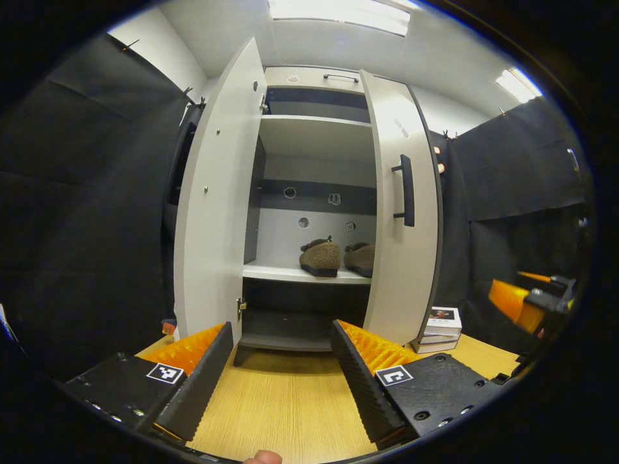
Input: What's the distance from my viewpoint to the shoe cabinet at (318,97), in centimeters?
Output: Roughly 55 centimetres.
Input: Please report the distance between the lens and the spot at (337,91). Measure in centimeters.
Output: Roughly 51 centimetres.
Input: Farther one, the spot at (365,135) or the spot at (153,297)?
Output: The spot at (153,297).
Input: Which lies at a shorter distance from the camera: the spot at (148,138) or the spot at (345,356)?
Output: The spot at (345,356).
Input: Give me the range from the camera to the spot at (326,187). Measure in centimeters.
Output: Roughly 75 centimetres.
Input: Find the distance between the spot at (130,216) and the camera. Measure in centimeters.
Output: Roughly 57 centimetres.
